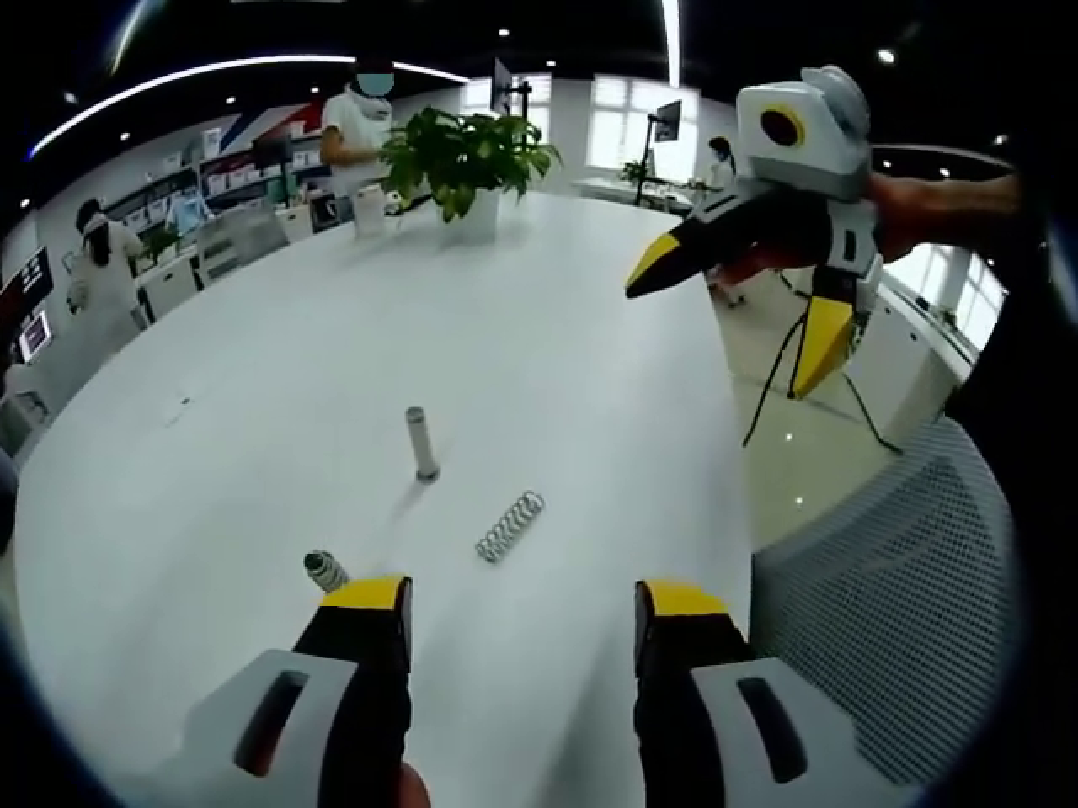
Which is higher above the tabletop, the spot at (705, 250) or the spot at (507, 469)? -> The spot at (705, 250)
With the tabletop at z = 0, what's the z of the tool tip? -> Around 0.075 m
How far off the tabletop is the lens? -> Around 0.196 m
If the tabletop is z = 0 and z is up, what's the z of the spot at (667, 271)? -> Around 0.139 m
